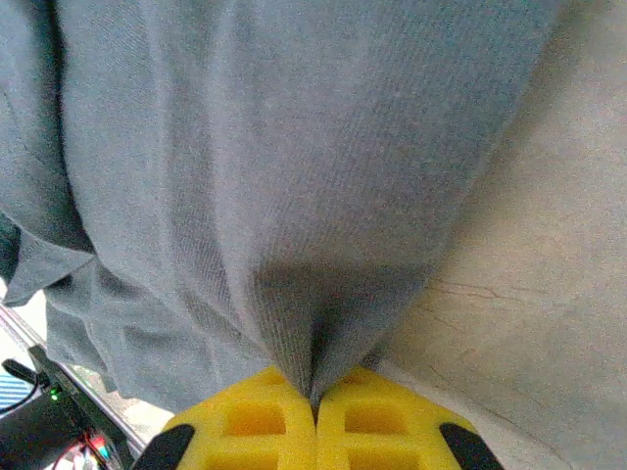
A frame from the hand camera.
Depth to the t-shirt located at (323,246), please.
roughly 0.073 m
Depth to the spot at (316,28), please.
roughly 0.066 m
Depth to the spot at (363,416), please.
roughly 0.072 m
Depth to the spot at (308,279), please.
roughly 0.077 m
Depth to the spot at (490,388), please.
roughly 0.080 m
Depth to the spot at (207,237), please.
roughly 0.098 m
